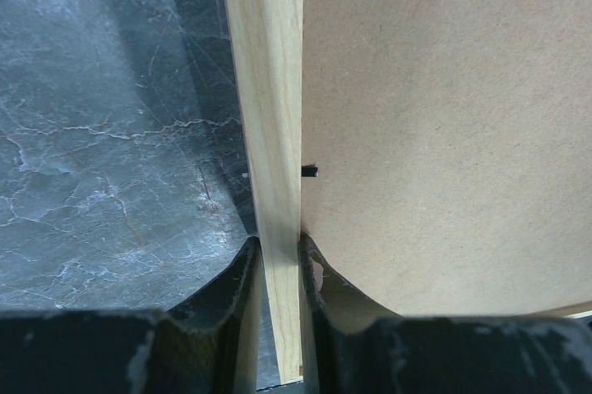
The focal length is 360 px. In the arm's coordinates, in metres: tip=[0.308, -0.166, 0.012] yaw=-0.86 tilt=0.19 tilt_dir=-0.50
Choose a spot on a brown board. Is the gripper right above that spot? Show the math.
Brown board: pixel (464, 209)
Spot straight below the gripper: (279, 242)
Error right in the image ≈ 0.083 m
Error up in the image ≈ 0.003 m
Image right, in the arm's axes = (cos(yaw), sin(yaw)) = (cos(-0.86), sin(-0.86)) = (0.652, -0.758)
Image up, in the arm's axes = (-sin(yaw), cos(yaw)) = (0.758, 0.652)
Move = error right × image right + error up × image up = 0.083 × (0.652, -0.758) + 0.003 × (0.758, 0.652) = (0.056, -0.061) m
Goal = tip + move = (0.308, -0.166) + (0.056, -0.061) = (0.364, -0.227) m
Length of the move = √(0.056² + (-0.061)²) = 0.083 m
Lined up (within 0.02 m)? 0.083 ≥ 0.02, so no
